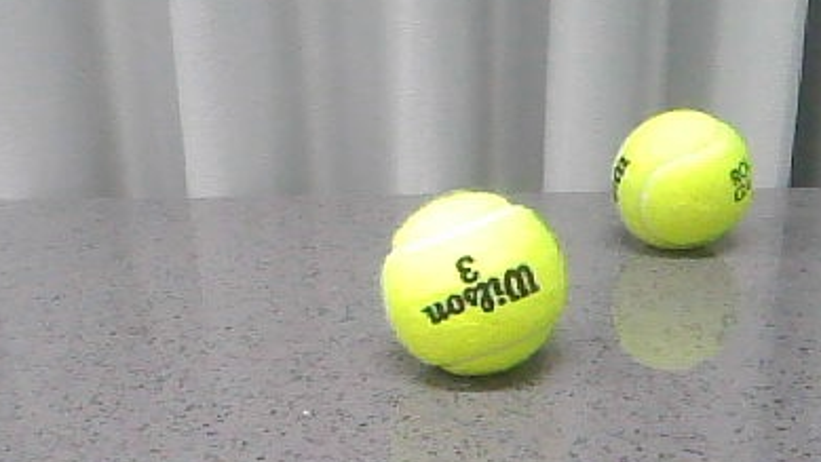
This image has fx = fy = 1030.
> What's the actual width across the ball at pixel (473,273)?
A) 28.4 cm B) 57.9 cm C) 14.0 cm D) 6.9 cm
D
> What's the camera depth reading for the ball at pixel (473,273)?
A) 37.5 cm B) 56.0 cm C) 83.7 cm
A
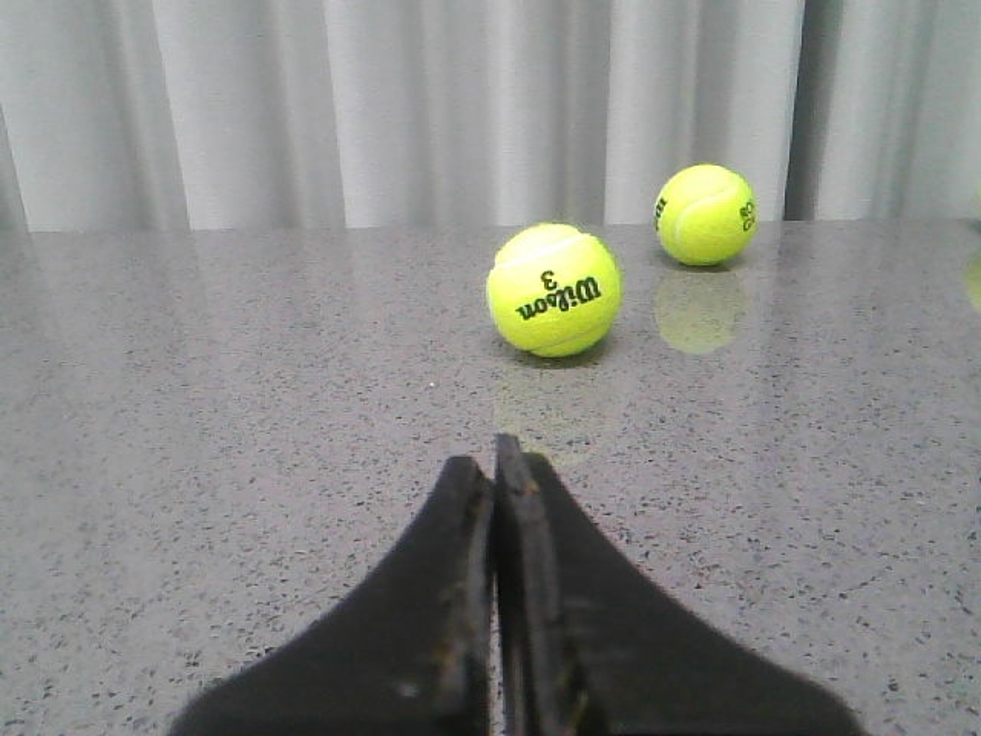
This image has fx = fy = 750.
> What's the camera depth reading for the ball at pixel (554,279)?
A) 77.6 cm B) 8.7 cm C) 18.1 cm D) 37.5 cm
D
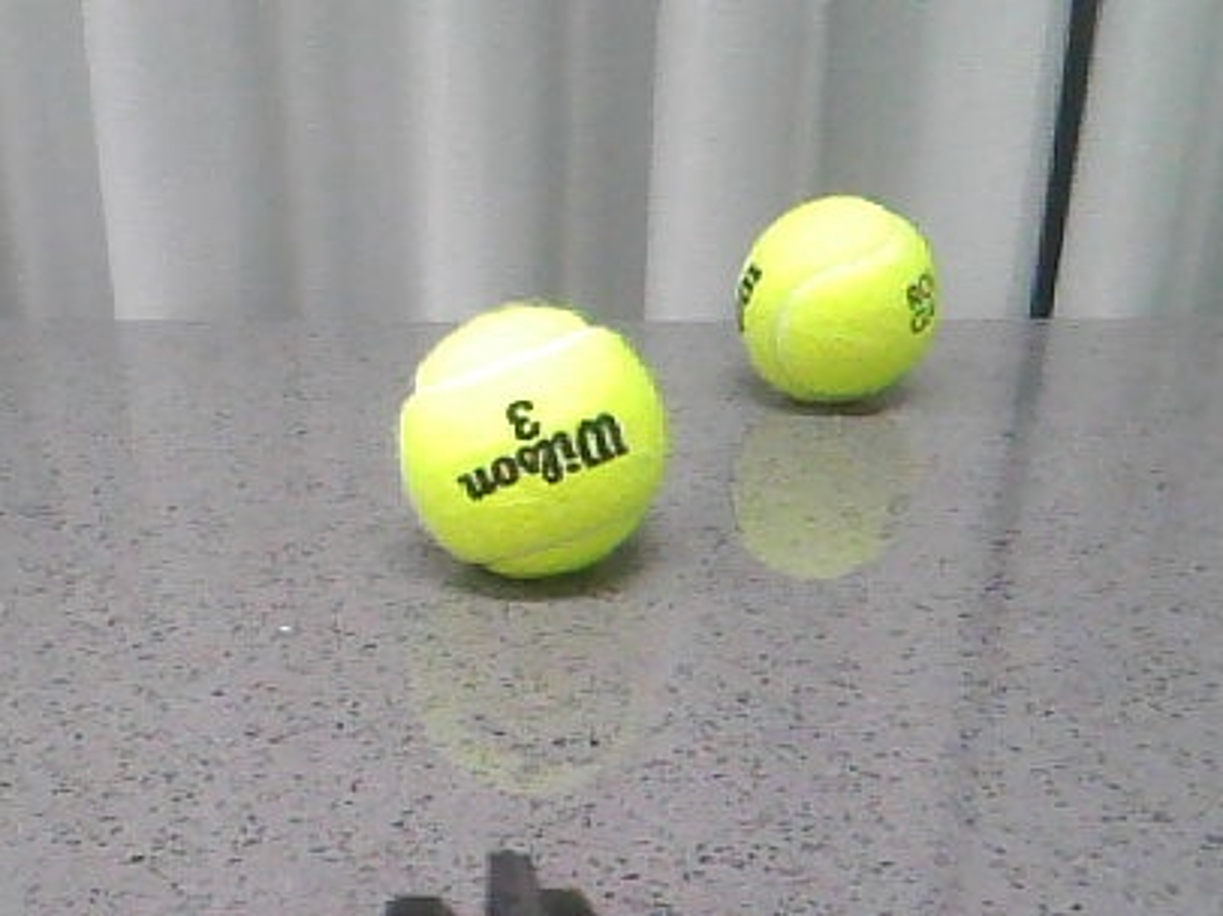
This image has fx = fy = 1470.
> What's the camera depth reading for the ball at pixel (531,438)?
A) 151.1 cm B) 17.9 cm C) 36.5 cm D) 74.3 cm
C
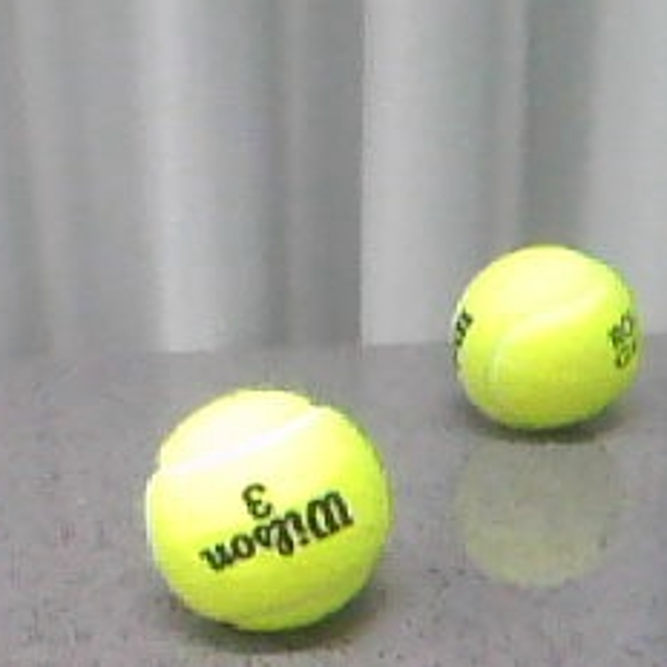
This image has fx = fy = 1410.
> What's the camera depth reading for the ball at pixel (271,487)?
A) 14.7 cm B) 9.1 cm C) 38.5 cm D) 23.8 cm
C
